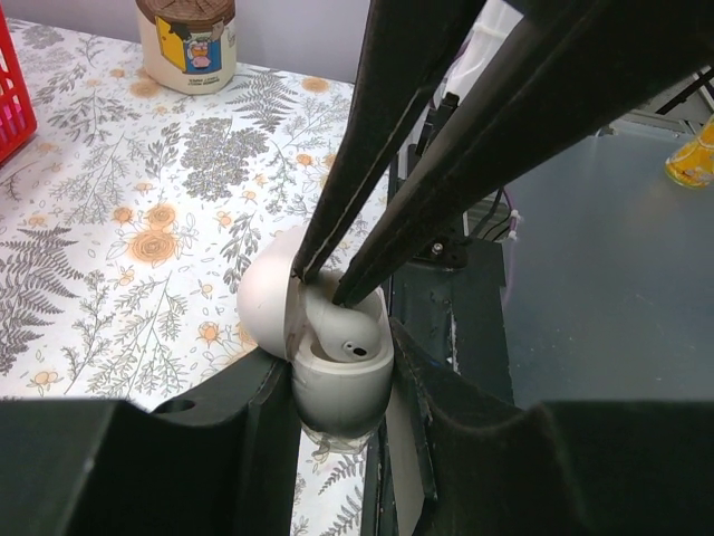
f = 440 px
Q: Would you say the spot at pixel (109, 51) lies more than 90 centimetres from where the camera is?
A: no
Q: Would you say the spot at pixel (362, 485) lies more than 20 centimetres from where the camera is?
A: yes
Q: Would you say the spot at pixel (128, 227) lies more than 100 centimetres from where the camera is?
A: no
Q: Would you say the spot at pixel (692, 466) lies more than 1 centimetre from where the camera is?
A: yes
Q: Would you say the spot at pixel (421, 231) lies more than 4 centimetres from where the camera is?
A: yes
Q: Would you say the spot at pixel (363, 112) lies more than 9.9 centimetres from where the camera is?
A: no
